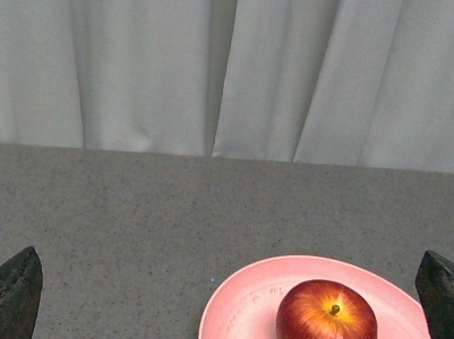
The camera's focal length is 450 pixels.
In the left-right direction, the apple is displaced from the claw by 9.9 centimetres right.
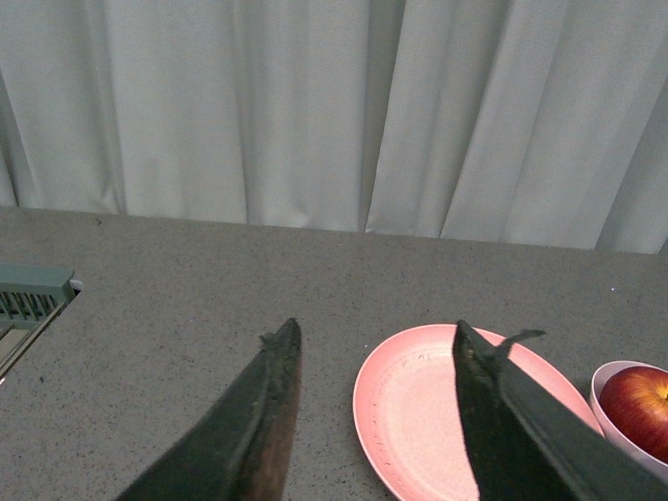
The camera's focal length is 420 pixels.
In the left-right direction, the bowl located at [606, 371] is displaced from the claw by 27.1 centimetres right.
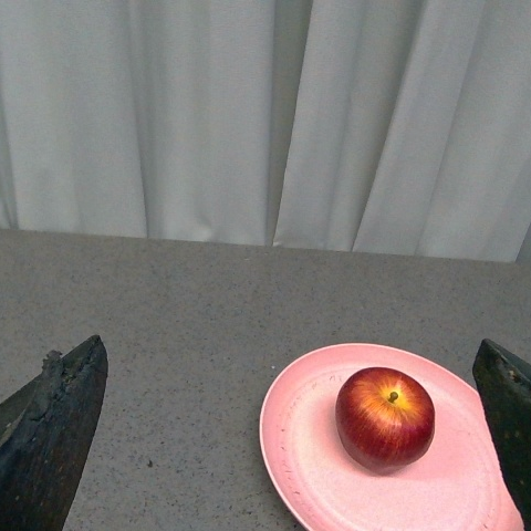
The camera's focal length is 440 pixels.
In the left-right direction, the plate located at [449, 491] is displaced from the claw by 15.8 centimetres right.
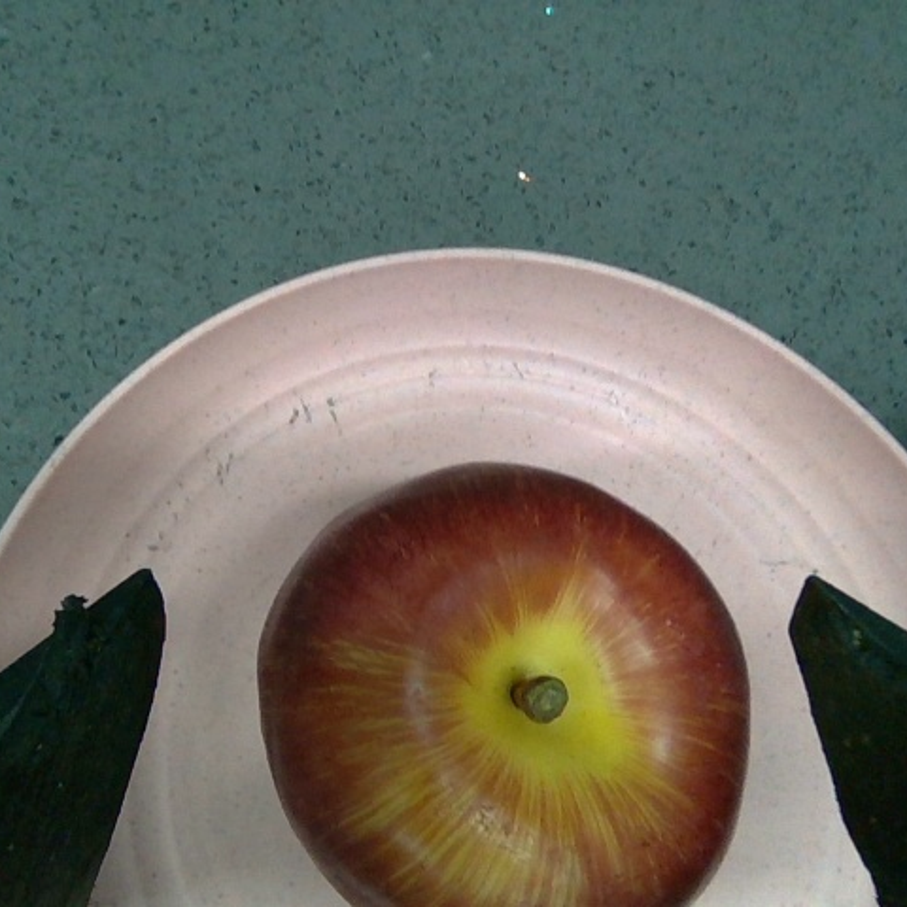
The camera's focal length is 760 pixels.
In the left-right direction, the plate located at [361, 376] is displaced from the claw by 2.0 centimetres left.
